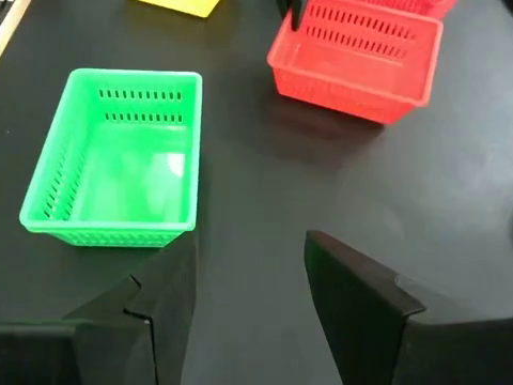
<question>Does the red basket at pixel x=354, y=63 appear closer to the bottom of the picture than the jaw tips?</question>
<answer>No.</answer>
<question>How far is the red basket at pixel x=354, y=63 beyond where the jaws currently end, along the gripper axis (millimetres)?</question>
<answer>It's 339 mm.</answer>
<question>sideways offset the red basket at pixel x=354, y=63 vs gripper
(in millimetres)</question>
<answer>136 mm right or so.</answer>
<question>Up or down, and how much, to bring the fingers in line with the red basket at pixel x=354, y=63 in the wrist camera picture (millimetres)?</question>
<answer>53 mm up.</answer>
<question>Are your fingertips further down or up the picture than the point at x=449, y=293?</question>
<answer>In the picture, the fingertips appear further up.</answer>
